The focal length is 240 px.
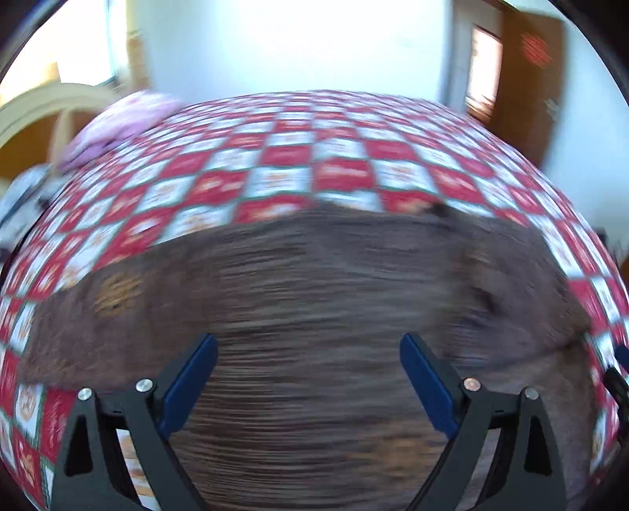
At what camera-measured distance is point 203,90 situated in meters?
1.497

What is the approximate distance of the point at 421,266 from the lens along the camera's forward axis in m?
0.198

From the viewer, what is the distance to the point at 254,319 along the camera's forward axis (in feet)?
0.575

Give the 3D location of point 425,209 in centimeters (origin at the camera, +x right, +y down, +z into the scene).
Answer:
(13.7, -6.8, 25.1)

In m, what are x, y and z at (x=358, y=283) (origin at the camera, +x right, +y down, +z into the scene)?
(0.041, 0.013, 0.194)

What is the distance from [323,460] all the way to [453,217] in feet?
0.846

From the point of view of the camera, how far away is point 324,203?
24.8cm

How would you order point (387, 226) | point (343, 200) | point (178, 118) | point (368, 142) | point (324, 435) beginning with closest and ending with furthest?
point (324, 435)
point (387, 226)
point (343, 200)
point (368, 142)
point (178, 118)

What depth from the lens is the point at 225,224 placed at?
0.872 feet

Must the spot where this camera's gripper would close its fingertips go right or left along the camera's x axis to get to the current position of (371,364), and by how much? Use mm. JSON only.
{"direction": "right", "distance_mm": 43}

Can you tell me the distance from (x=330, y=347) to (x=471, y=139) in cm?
72.6

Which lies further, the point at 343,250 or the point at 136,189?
the point at 136,189

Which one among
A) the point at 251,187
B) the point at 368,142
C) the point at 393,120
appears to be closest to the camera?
the point at 251,187

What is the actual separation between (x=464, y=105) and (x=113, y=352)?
475.6 centimetres

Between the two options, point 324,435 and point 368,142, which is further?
point 368,142

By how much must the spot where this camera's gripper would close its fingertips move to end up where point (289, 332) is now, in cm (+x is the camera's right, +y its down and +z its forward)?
(-1.2, 1.2, 3.8)

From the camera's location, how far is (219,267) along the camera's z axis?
20.9 centimetres

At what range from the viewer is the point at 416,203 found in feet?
0.909

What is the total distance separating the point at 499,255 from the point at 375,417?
0.212 metres

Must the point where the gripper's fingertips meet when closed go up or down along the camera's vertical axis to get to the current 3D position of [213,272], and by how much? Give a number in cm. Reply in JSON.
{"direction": "up", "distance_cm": 3.1}

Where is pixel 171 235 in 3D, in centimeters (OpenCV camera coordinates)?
(-16.3, -3.9, 25.4)

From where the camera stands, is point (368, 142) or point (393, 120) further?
point (393, 120)

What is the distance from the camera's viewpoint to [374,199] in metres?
0.282

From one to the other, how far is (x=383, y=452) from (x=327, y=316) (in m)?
0.104

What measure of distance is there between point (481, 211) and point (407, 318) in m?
0.241

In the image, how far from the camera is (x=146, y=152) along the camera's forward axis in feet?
1.613

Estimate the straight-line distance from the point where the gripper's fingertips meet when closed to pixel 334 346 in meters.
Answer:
0.039
